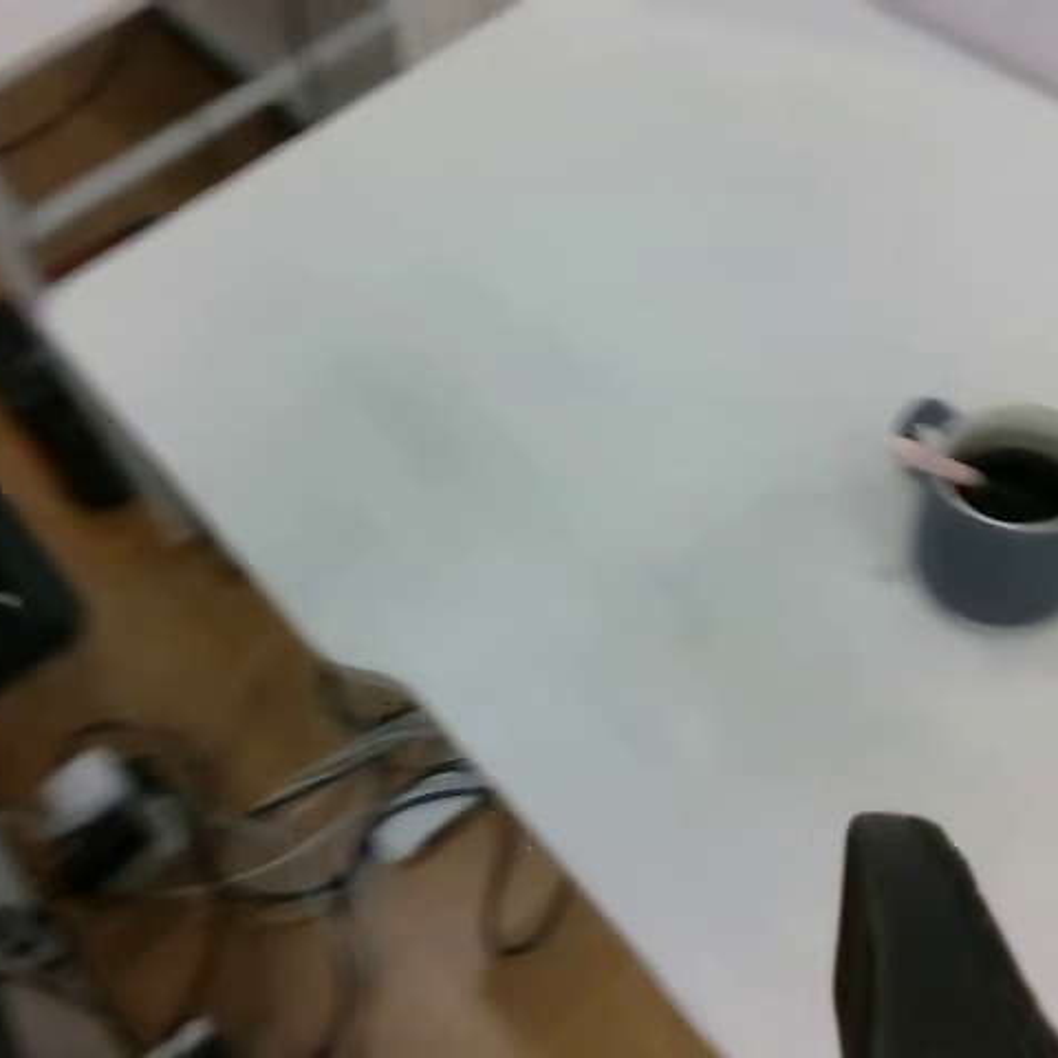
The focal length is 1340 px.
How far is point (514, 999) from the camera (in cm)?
145.4
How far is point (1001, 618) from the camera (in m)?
0.659
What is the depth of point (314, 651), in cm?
71.9
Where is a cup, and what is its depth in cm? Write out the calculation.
Position in the image: (1008, 549)
Endpoints: (1003, 408), (1003, 624)
Size in the image = 624 - 408 = 216 px
Real size ≈ 10.6 cm
Depth = focal length * real size / size in the image = 1340 * 10.6 / 216 = 65.8 cm
